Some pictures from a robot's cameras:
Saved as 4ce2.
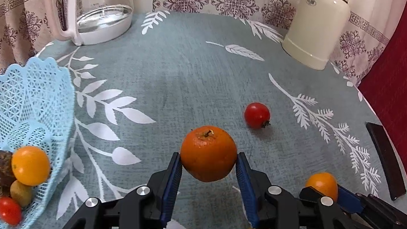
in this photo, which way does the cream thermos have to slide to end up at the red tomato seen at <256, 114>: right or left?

left

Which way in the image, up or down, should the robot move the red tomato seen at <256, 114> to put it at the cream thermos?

up

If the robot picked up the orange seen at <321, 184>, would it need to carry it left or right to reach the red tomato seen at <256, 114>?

left

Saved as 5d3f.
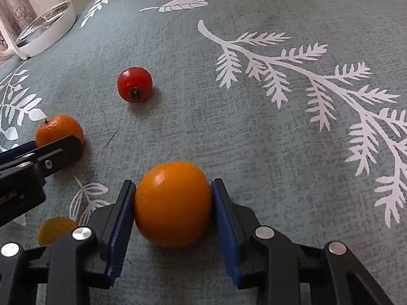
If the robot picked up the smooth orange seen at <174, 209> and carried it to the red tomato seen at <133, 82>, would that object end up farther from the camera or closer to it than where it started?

farther

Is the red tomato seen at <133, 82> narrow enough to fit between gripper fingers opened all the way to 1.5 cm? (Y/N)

N

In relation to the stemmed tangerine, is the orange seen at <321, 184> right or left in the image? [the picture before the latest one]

right

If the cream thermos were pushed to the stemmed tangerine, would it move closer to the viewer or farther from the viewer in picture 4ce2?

closer

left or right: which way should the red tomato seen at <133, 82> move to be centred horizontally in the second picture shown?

right

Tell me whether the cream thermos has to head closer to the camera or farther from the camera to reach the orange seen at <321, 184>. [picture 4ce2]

closer

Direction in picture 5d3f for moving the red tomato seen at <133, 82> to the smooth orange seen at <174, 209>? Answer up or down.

down

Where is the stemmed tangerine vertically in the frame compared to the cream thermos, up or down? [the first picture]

down

